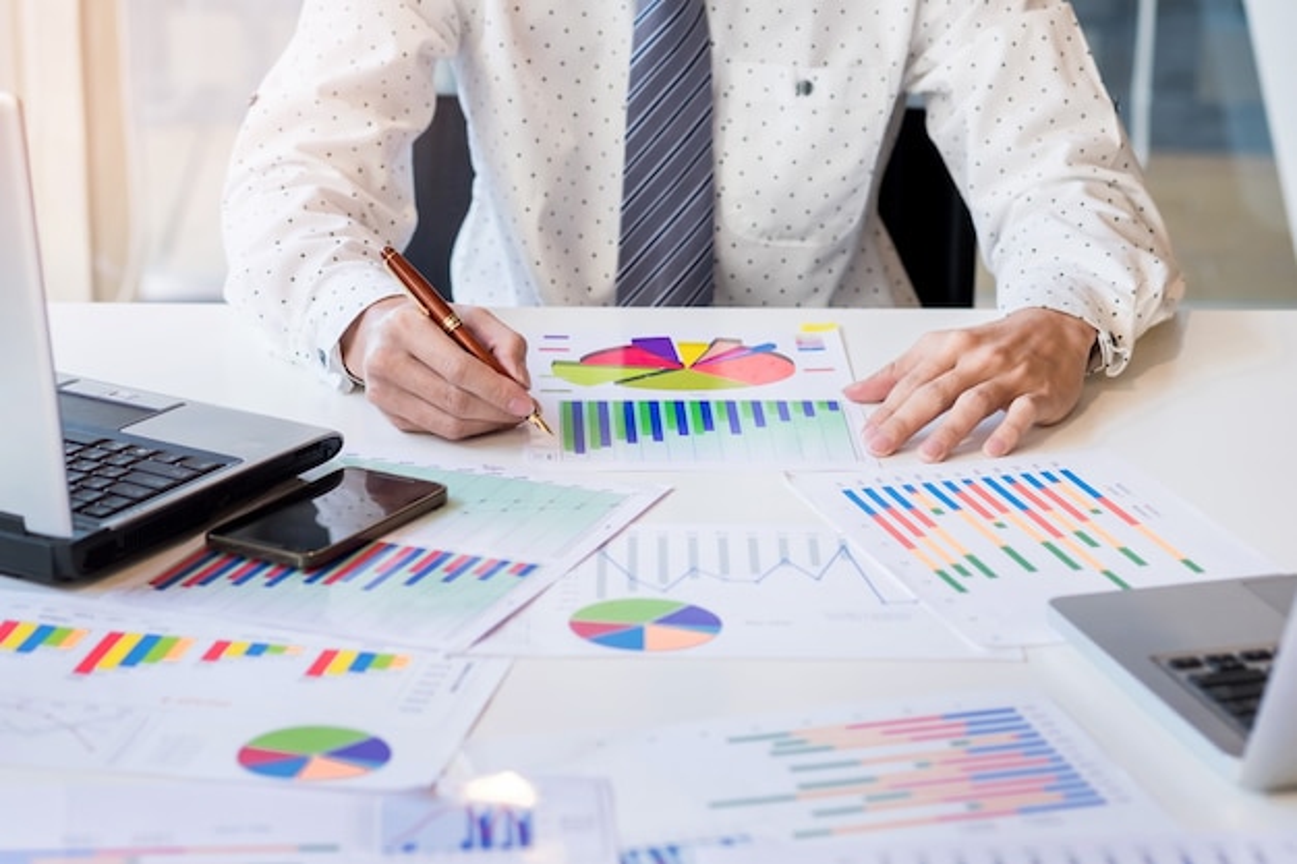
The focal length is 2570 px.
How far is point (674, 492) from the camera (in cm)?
129.8
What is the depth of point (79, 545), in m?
1.16
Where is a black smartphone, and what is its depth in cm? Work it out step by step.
Position in the image: (326, 516)
Endpoints: (208, 545), (444, 487)
Size in pixels = √((444 − 208)² + (545 − 487)²) = 243 px
Actual size ≈ 11.6 cm
Distance = focal length × actual size / size in pixels = 2570 × 11.6 / 243 = 122.7 cm
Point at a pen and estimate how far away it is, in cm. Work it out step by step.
Position in the image: (448, 320)
Endpoints: (384, 247), (552, 434)
Size in pixels = √((552 − 384)² + (434 − 247)²) = 251 px
Actual size ≈ 13.9 cm
Distance = focal length × actual size / size in pixels = 2570 × 13.9 / 251 = 142.3 cm
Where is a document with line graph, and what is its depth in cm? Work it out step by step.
Position in the image: (730, 599)
Endpoints: (477, 645), (1020, 657)
Size in pixels = √((1020 − 477)² + (657 − 645)²) = 543 px
Actual size ≈ 24.5 cm
Distance = focal length × actual size / size in pixels = 2570 × 24.5 / 543 = 116.0 cm
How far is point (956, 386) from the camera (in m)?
1.41
